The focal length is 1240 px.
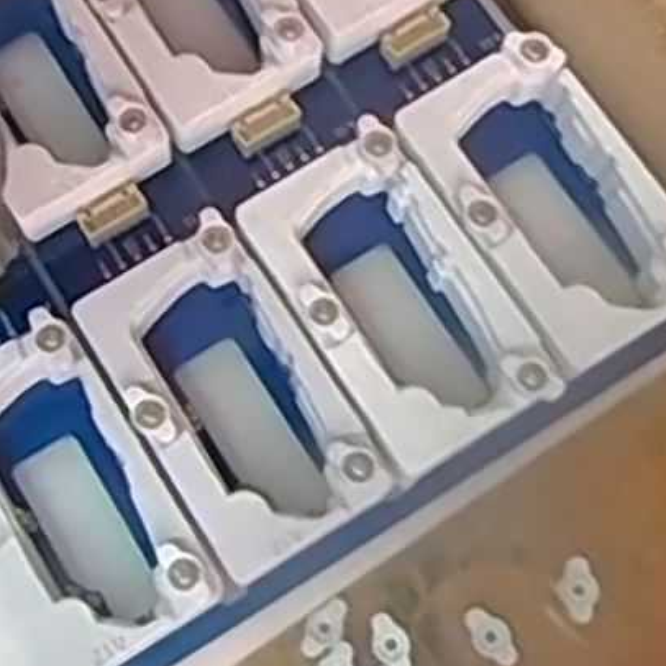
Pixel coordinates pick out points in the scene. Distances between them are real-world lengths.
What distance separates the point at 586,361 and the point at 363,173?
0.062m

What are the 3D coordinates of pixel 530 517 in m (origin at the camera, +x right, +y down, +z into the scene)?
(0.043, 0.041, 0.283)

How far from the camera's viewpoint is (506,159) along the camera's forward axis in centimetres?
29.1

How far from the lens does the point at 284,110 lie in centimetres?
28.3

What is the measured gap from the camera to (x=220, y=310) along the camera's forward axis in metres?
0.277

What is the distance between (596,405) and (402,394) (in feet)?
0.155

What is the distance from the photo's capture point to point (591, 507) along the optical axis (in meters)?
0.285

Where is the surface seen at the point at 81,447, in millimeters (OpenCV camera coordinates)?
(-55, 25, 269)

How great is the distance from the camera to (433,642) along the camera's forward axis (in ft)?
0.909

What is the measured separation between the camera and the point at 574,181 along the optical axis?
0.950 ft

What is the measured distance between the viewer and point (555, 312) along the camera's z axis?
26.5 centimetres

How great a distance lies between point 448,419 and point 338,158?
0.202 feet

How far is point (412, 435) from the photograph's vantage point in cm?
25.7

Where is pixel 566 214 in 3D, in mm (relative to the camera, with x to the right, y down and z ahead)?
(53, -27, 288)

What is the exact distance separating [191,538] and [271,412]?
0.126 feet

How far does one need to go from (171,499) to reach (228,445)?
25mm

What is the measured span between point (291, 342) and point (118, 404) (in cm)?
3.8

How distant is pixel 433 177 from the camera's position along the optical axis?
0.268 m
